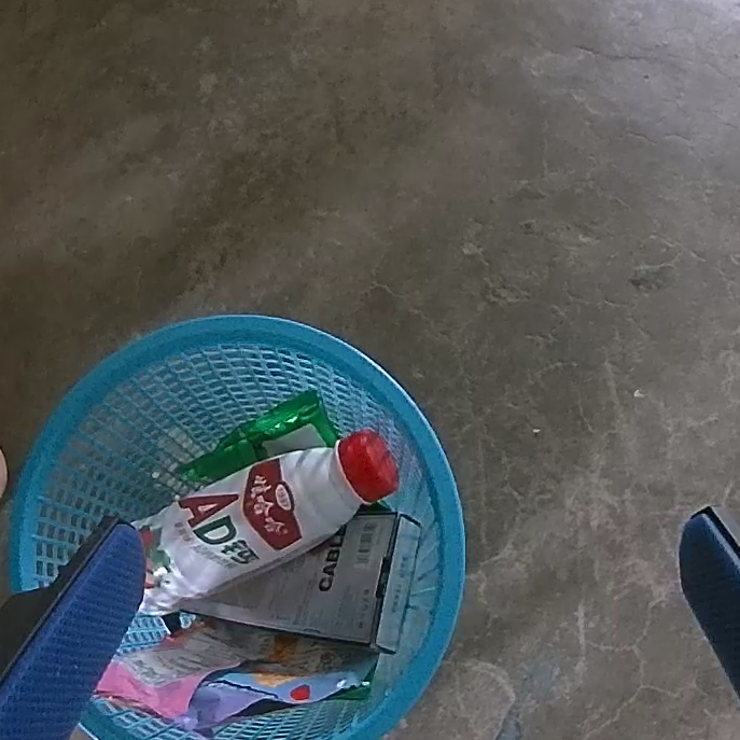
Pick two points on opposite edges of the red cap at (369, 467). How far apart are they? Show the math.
Real span ≈ 3.8 cm
Edges: (352, 433), (384, 497)
Span in the image = √((384 − 352)² + (497 − 433)²) = 72 px
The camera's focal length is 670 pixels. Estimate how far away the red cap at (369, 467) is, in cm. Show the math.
Depth = focal length × real span ÷ span in the image = 670 × 3.8 ÷ 72 = 35.4 cm
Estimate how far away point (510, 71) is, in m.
0.701
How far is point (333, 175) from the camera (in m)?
0.656
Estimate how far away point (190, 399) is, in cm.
39.9
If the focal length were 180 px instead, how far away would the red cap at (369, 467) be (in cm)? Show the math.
Depth = focal length × real span ÷ span in the image = 180 × 3.8 ÷ 72 = 9.5 cm
